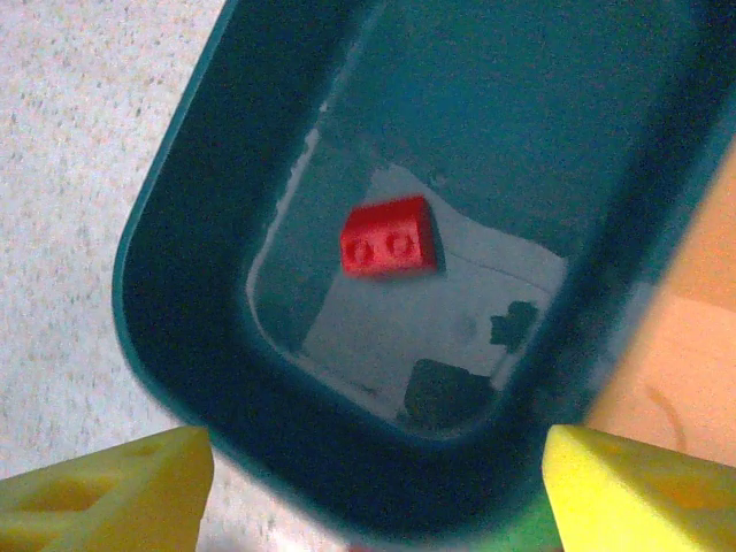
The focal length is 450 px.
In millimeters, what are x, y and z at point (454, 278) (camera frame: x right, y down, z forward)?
(36, -1, 191)

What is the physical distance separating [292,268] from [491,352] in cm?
9.7

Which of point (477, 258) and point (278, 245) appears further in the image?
point (278, 245)

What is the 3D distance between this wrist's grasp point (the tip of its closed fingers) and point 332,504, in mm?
54

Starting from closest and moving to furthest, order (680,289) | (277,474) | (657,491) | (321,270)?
(657,491)
(277,474)
(680,289)
(321,270)

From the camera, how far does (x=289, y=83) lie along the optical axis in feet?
0.653

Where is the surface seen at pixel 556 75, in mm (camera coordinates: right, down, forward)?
(77, -84, 184)

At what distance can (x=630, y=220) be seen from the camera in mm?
146

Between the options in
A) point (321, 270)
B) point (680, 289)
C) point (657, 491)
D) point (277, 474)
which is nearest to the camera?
point (657, 491)

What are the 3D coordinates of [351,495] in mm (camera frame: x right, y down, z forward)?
(-6, 68, 141)

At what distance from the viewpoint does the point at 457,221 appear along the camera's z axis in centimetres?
19.2

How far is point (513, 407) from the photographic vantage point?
0.170 meters

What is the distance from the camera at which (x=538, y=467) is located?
116 mm

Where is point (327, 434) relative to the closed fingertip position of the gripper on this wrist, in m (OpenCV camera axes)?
(-0.018, 0.026, 0.083)

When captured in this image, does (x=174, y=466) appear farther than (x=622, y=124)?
No

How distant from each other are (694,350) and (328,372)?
5.60 inches

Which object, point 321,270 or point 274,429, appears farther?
point 321,270

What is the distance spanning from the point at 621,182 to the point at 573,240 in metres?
0.028

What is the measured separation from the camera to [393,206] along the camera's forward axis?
0.182m

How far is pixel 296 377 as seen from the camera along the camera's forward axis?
8.04 inches

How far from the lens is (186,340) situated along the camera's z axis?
18.3cm

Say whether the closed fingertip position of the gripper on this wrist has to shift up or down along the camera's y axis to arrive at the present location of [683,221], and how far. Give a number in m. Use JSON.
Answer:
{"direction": "up", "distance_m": 0.049}

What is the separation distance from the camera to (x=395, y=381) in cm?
19.4

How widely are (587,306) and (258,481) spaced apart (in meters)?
0.119

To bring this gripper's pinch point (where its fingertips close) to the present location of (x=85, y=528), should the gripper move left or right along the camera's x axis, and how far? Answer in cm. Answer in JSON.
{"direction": "left", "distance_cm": 3.7}

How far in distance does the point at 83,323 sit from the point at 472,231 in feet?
0.723

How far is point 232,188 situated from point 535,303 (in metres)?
0.137
